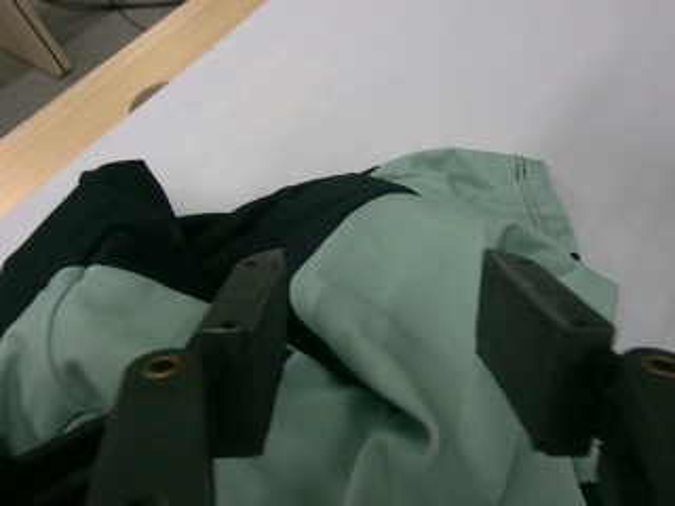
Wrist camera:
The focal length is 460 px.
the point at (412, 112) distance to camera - 294 millimeters
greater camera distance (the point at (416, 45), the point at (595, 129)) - the point at (416, 45)
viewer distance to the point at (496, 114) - 286 millimeters
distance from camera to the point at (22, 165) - 340 millimeters
